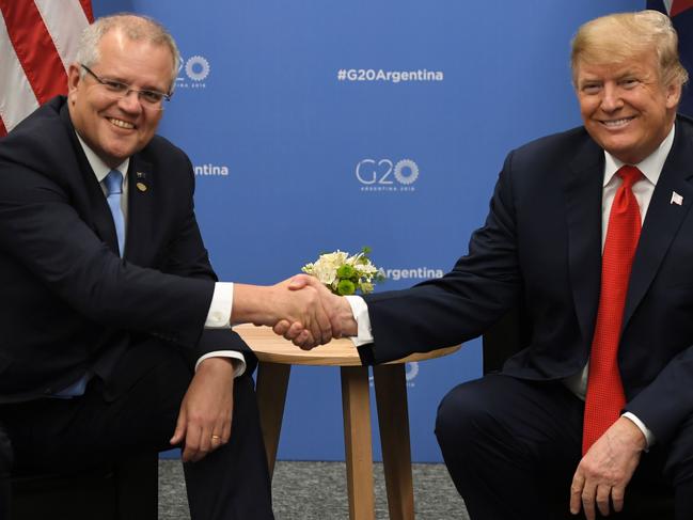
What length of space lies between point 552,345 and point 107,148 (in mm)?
1060

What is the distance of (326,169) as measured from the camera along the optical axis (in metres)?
4.02

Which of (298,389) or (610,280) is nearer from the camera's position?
(610,280)

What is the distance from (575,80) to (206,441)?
1113mm

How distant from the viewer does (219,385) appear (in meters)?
2.29

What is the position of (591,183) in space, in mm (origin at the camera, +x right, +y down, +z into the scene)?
(542, -170, 2498)

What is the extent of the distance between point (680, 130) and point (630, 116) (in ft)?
0.63

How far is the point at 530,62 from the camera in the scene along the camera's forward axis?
3.95 m

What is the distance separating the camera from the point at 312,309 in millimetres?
2613

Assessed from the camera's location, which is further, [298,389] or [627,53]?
[298,389]

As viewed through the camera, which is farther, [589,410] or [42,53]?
[42,53]

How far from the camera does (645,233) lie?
238cm

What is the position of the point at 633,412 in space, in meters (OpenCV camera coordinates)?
(0.57, 0.30, 2.23)

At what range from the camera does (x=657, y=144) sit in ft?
8.04

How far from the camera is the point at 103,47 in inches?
96.5

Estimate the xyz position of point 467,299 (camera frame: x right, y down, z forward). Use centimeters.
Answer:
(28, 9, 260)

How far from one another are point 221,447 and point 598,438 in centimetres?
77

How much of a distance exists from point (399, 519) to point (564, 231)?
1068 mm

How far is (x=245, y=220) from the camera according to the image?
4039 millimetres

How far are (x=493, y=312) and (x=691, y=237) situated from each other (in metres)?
0.48

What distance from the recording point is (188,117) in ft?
13.1
